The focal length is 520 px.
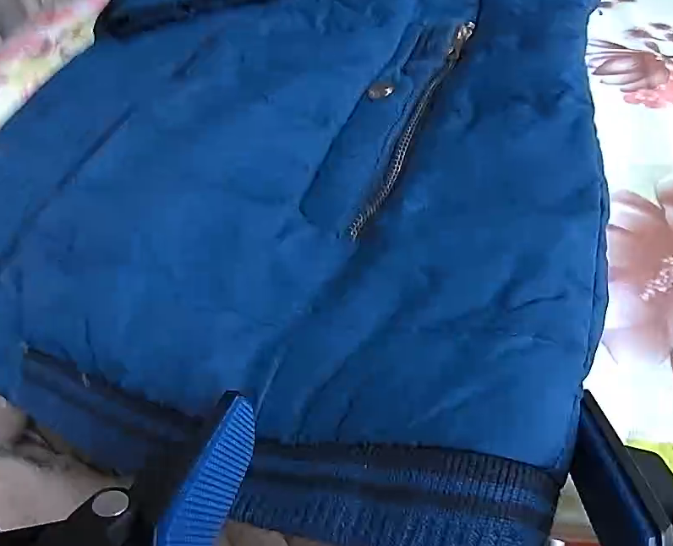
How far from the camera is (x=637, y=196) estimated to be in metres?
0.168

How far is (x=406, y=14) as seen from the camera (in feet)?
0.913

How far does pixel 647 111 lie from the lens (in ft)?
0.653

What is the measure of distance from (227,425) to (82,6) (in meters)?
0.817

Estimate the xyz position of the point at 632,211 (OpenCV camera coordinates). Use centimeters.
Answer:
(10.5, -2.2, 16.4)

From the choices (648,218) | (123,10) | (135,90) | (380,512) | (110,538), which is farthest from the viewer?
(123,10)

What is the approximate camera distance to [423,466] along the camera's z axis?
0.104 metres

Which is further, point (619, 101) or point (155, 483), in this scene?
point (619, 101)

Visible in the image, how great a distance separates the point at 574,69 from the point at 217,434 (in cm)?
19.9

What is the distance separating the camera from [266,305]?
15.6cm

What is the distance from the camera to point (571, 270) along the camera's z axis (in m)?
0.128

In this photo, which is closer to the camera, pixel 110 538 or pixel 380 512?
pixel 110 538

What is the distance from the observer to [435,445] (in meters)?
0.105

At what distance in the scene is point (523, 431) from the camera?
0.327 feet

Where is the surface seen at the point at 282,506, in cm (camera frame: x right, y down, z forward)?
(-1.4, 5.4, 11.3)

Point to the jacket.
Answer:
[274,184]

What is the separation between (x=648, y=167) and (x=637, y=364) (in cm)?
9.1

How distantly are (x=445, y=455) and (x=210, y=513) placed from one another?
0.161 feet
